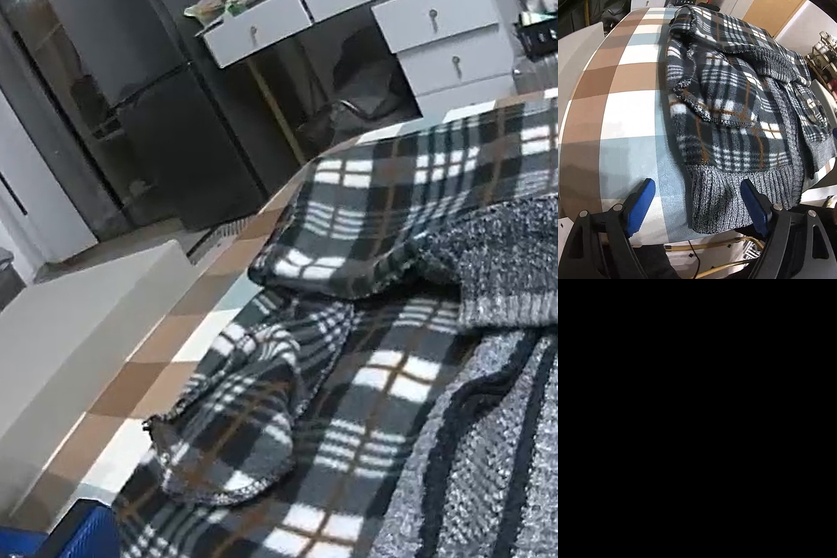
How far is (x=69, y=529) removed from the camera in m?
0.090

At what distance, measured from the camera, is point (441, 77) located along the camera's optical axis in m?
1.493

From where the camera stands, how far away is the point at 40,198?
9.608ft

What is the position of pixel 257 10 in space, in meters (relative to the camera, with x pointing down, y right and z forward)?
(-0.846, -0.087, 1.611)

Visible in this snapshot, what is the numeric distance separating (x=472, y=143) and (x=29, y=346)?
1.541 ft

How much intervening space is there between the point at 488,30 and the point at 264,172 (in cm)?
101.5

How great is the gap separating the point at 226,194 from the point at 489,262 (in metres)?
1.965

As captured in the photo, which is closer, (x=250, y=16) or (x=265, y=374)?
(x=265, y=374)

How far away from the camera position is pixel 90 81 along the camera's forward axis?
2.282 m

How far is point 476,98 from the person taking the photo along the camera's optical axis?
4.819 feet

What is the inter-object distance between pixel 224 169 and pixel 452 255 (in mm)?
1881

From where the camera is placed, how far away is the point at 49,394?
0.436 meters

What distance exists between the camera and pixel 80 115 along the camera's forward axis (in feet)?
8.030

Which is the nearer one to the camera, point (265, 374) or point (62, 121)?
point (265, 374)

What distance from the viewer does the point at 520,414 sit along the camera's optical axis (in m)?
0.218

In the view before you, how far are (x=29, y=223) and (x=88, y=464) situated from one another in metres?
3.062

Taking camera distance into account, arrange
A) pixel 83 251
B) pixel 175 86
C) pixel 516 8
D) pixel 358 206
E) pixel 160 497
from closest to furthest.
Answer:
pixel 160 497 → pixel 358 206 → pixel 516 8 → pixel 175 86 → pixel 83 251

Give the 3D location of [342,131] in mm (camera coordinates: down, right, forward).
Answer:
(-506, 206, 1851)

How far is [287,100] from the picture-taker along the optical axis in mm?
2032

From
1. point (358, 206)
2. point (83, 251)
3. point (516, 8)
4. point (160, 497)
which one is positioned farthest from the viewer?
point (83, 251)

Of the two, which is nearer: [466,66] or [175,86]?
[466,66]

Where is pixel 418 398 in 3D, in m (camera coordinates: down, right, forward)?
(0.059, 0.069, 0.267)

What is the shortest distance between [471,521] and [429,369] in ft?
0.341
